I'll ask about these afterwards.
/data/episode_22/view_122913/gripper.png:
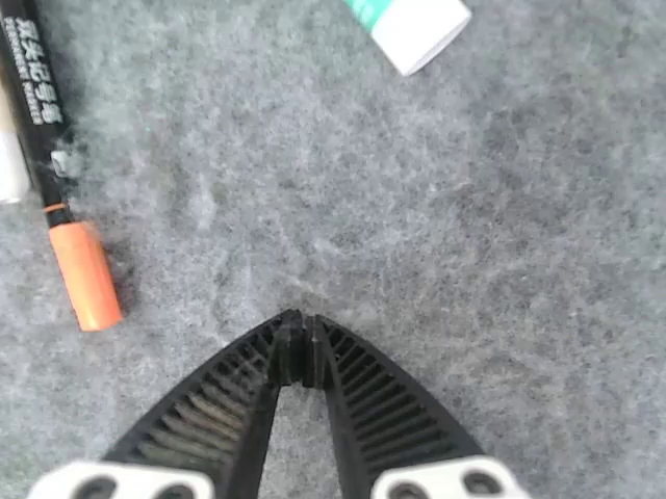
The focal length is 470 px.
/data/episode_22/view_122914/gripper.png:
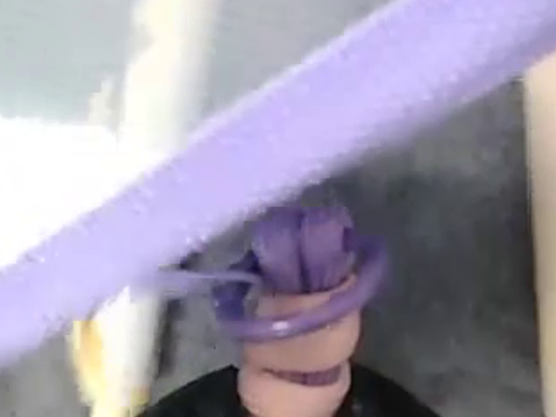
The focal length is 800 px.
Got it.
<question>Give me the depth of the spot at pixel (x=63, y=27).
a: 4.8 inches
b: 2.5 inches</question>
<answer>a</answer>
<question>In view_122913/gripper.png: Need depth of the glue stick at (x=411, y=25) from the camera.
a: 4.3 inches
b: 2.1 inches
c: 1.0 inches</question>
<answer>a</answer>
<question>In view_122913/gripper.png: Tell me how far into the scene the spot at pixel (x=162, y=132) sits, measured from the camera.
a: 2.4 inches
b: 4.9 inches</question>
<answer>b</answer>
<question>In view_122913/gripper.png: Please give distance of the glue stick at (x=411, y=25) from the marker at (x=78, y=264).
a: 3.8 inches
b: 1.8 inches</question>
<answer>a</answer>
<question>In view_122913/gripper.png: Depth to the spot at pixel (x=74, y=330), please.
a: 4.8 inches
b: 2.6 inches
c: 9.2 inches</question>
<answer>a</answer>
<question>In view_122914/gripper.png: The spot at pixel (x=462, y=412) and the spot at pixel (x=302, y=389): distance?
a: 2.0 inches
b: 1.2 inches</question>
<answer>b</answer>
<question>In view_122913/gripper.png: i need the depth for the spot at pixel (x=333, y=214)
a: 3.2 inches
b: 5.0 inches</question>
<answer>b</answer>
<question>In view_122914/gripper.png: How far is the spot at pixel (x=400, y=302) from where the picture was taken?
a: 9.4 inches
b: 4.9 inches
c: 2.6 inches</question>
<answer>b</answer>
